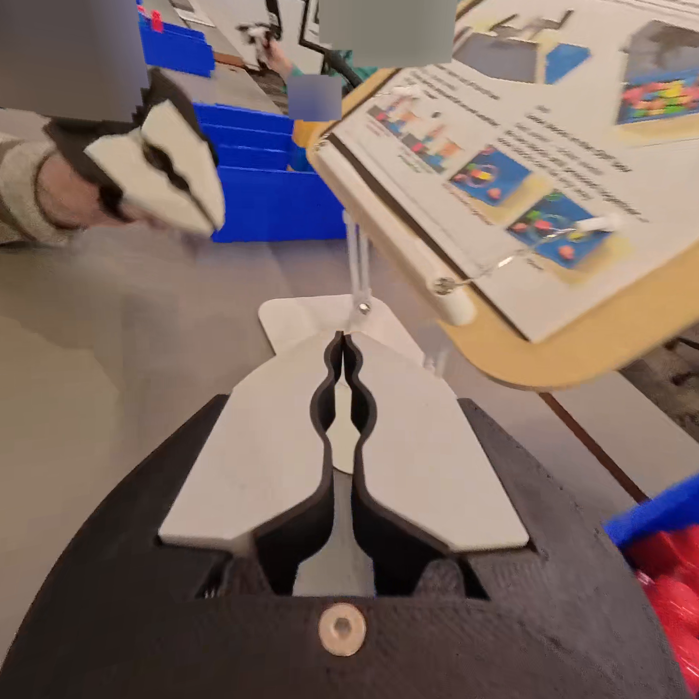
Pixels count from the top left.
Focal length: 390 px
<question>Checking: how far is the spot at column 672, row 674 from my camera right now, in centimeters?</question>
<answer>Around 5.0 cm</answer>
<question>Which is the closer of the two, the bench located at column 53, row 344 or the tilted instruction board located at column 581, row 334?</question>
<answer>The tilted instruction board</answer>
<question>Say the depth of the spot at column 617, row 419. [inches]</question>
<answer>Around 18.4 in</answer>
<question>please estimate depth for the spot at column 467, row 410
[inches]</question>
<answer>Around 3.7 in</answer>
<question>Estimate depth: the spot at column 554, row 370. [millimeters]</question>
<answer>Around 192 mm</answer>
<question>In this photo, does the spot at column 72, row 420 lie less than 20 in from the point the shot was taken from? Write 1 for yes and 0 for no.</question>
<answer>1</answer>
